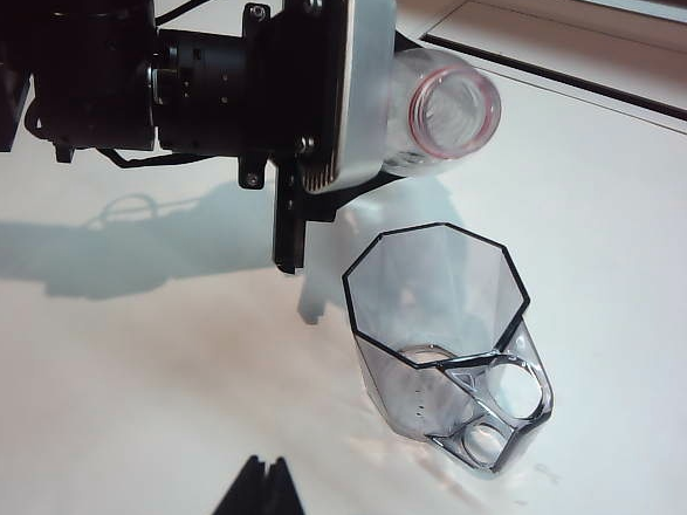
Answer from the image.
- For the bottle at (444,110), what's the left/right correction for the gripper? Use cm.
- Roughly 5.3 cm to the right.
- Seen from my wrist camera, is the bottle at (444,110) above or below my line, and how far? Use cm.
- 2.9 cm up relative to the gripper axis.
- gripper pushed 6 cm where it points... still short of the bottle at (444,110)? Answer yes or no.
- yes
